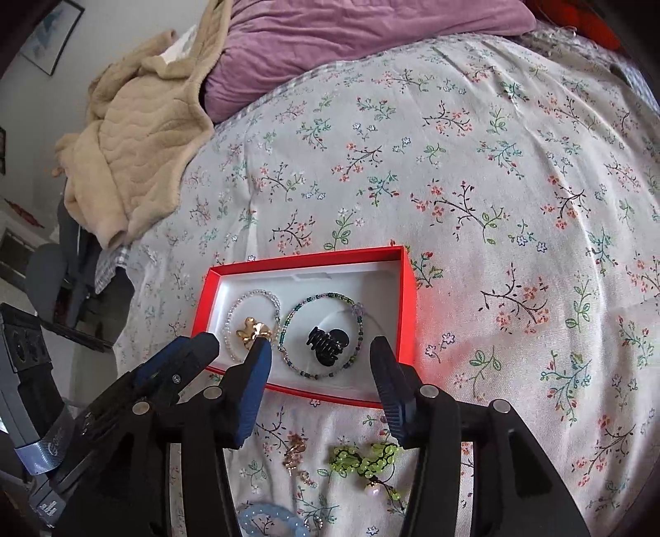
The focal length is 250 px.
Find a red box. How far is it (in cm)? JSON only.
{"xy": [404, 347], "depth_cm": 13.2}
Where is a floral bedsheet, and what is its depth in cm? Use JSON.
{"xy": [510, 165], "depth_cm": 16.8}
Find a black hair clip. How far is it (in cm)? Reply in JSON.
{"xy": [326, 345], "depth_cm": 15.5}
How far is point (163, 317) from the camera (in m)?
0.345
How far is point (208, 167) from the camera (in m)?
0.391
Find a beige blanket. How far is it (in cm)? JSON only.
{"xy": [147, 124], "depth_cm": 51.0}
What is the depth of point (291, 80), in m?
0.377
